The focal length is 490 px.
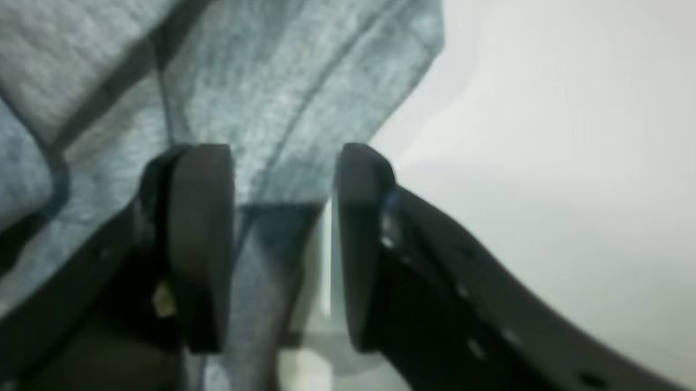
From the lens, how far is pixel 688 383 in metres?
0.142

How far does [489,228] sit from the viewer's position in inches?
5.10

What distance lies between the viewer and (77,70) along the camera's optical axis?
9.6 centimetres

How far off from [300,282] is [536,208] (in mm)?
64

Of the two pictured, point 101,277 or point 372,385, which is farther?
point 372,385

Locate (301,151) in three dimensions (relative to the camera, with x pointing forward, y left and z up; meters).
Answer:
(0.117, 0.011, 0.010)

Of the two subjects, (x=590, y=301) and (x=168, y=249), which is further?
(x=590, y=301)

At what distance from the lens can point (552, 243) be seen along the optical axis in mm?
132

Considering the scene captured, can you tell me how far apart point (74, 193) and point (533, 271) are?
12.0cm

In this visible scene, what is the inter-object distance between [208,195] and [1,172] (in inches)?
1.91

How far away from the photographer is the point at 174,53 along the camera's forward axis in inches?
4.37

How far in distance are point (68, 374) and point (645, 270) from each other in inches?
5.40

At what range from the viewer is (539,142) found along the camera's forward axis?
127 millimetres

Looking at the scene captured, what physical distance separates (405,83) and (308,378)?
0.083m

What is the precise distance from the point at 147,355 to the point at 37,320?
0.025m

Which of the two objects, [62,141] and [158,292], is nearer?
[158,292]

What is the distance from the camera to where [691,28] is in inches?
4.90

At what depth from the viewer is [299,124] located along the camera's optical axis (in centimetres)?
11.5

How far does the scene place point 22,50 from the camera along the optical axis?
94mm

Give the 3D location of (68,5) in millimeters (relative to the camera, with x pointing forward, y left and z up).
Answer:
(91, 54, 37)

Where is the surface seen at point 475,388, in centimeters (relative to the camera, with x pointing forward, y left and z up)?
(6.6, -1.7, -2.6)
